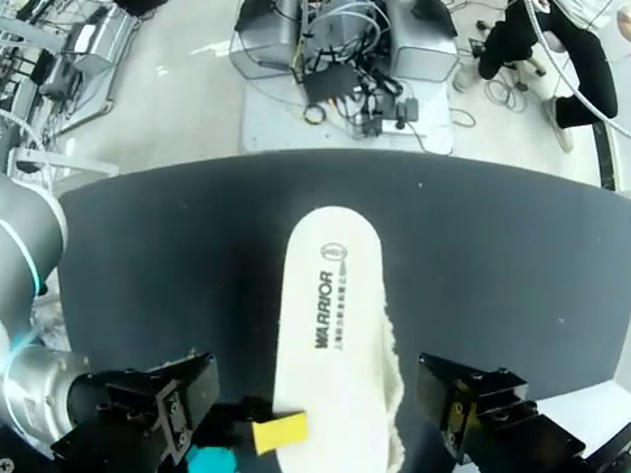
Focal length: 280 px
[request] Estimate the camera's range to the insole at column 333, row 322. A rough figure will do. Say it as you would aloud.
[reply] Seventeen centimetres.
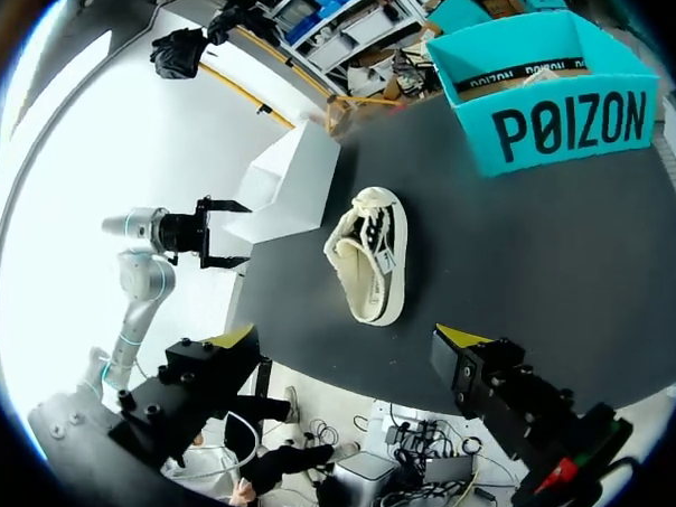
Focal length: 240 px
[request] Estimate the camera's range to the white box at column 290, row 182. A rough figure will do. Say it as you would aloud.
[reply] Fifty-three centimetres.
